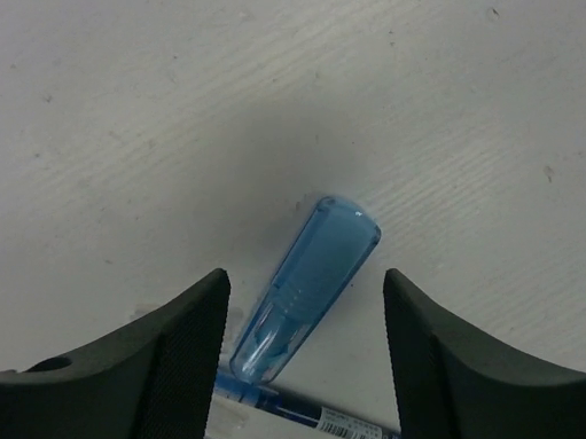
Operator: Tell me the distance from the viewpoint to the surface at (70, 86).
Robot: 0.163 m
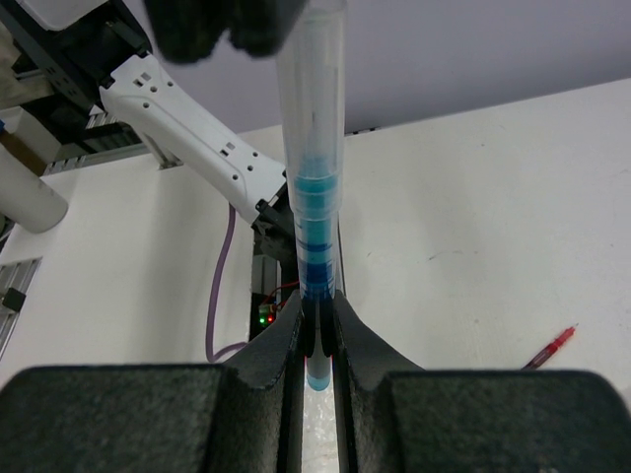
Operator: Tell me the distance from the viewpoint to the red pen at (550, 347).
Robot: 0.405 m
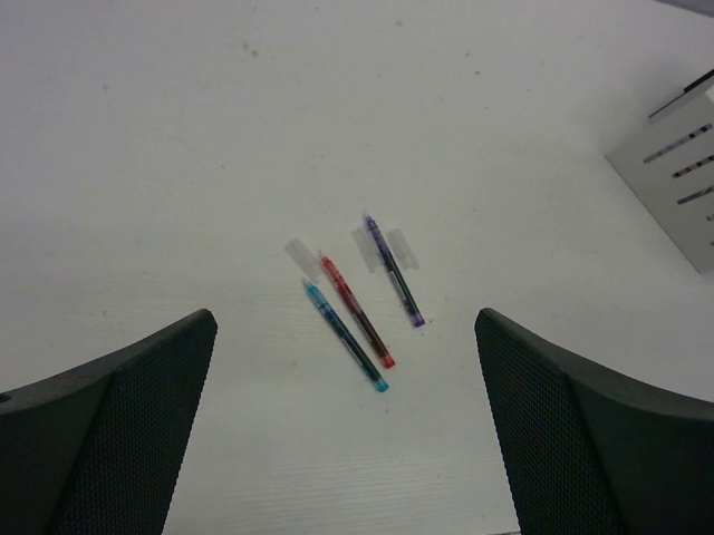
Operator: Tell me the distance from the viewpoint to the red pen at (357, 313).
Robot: 0.390 m
